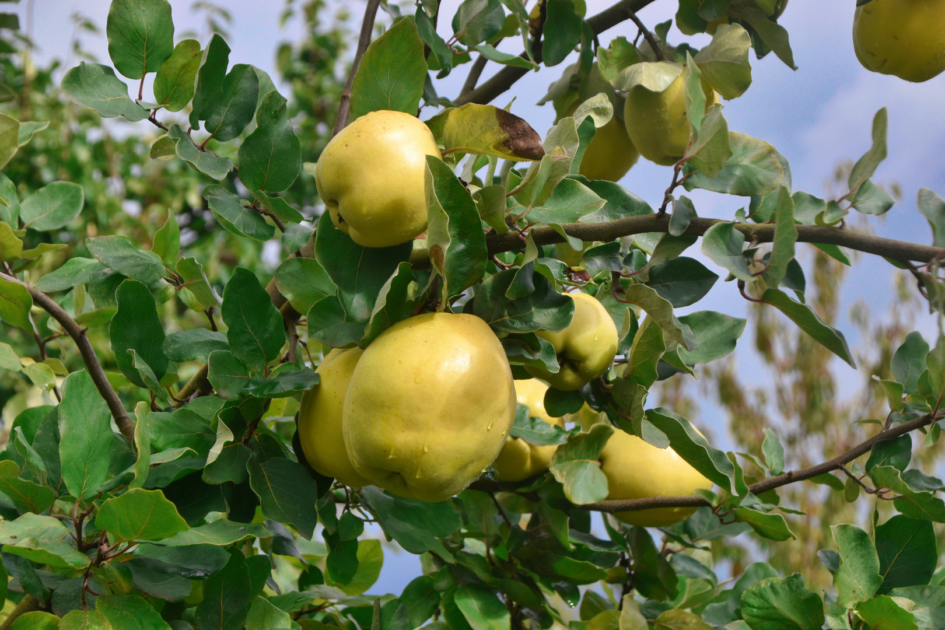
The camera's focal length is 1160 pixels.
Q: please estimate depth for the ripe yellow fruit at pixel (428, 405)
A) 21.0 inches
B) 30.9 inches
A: A
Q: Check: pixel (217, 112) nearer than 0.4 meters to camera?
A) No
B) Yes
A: A
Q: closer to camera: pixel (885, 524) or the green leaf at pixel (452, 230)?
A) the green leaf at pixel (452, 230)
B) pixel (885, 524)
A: A
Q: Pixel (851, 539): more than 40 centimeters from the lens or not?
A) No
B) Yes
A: B
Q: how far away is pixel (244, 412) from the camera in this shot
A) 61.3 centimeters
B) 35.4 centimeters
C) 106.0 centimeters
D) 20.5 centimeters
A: A
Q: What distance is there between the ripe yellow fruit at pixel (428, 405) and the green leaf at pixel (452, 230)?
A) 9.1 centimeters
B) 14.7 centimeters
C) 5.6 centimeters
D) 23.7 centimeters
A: A
